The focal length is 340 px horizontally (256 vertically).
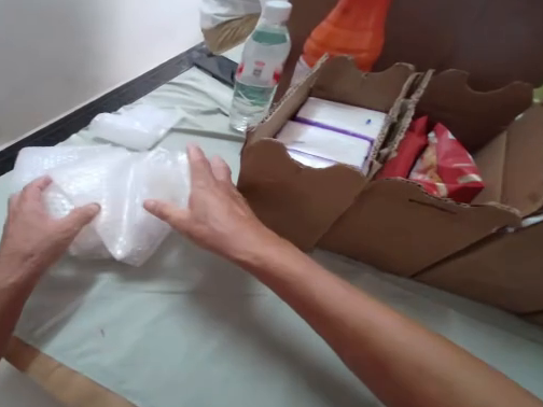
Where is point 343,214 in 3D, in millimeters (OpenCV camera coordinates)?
(66, 14, 351)

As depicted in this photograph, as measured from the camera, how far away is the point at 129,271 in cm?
35.4

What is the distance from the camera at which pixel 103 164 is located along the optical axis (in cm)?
36.8

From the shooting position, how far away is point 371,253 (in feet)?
1.35

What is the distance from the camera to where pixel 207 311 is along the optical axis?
34.3 cm

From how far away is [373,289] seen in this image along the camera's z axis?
399 millimetres

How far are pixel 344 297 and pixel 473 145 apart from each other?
331 millimetres

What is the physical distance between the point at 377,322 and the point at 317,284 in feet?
0.15

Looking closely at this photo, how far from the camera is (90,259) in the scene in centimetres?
35.4

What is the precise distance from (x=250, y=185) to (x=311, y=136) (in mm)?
113

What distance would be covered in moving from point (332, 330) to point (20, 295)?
0.809ft

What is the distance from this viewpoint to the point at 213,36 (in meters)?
1.09

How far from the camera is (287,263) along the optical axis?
0.25 meters

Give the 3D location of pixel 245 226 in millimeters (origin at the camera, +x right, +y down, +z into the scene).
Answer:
(-21, 23, 265)

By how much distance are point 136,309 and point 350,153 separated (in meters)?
0.30

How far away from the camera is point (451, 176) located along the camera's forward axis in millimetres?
419

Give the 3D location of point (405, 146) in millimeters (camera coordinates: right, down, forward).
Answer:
(140, -82, 414)

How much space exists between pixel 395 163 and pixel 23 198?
38.5 centimetres
